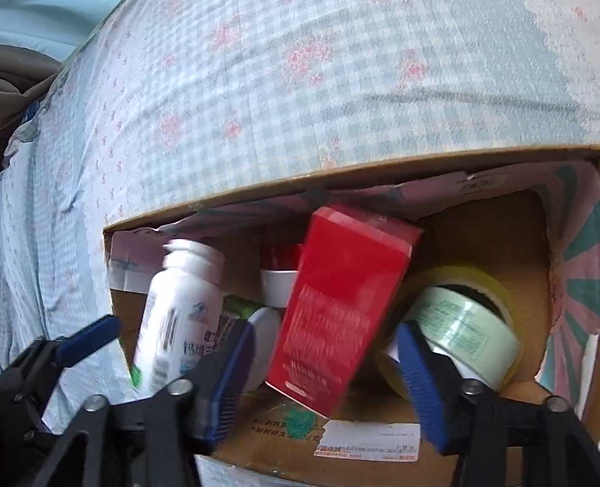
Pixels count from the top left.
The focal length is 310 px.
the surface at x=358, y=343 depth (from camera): 0.132 meters
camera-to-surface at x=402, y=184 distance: 0.117 meters
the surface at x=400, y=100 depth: 0.191 meters
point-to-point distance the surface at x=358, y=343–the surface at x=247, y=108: 0.213 meters
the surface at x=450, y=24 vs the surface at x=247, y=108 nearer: The surface at x=450, y=24
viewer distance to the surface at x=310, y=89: 0.220 meters
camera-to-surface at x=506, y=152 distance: 0.090 meters
